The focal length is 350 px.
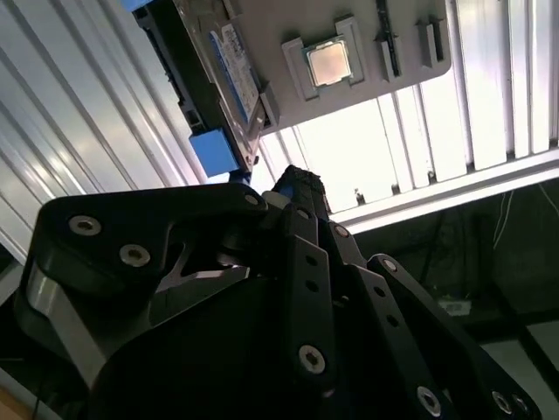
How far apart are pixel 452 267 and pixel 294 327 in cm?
160.8

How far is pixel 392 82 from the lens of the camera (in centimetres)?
31.7

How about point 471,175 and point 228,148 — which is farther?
point 471,175

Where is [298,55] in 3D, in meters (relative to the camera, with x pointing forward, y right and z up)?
(0.302, 0.018, 0.133)

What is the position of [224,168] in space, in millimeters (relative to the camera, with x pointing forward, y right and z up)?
(204, -32, 23)

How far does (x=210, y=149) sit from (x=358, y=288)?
0.132 metres

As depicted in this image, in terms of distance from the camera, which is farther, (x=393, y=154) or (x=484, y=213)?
(x=484, y=213)

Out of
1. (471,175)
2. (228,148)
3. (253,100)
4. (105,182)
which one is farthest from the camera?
(105,182)

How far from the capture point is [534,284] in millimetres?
1515

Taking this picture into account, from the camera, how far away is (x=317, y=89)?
31.9 centimetres

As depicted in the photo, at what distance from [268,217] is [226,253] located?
0.77 inches

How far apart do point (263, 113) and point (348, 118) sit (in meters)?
0.098

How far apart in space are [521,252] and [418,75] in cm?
145.1

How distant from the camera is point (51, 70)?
0.335 meters

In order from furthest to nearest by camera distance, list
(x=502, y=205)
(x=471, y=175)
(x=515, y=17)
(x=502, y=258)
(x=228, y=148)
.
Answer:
(x=502, y=258) → (x=502, y=205) → (x=471, y=175) → (x=515, y=17) → (x=228, y=148)

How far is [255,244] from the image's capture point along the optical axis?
0.112m

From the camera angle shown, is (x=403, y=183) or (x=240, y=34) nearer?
(x=240, y=34)

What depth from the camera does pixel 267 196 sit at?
133 millimetres

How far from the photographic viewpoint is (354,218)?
408 millimetres

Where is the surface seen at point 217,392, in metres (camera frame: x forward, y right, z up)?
(0.059, -0.010, -0.031)

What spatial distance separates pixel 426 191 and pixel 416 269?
47.89 inches

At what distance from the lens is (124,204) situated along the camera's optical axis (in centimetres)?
8.4

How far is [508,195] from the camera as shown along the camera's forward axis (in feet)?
4.250
